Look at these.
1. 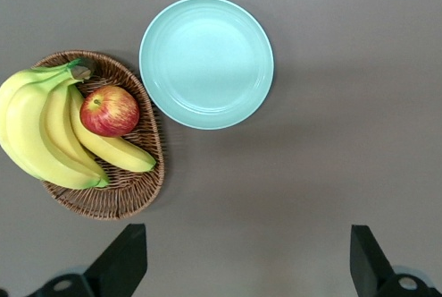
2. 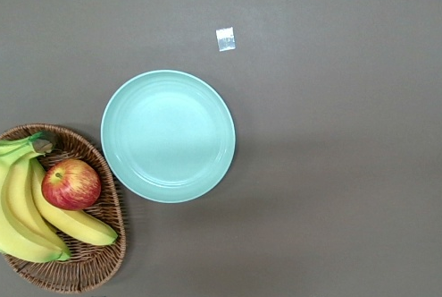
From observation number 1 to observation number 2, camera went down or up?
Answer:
up
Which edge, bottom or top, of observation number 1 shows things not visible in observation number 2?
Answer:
bottom
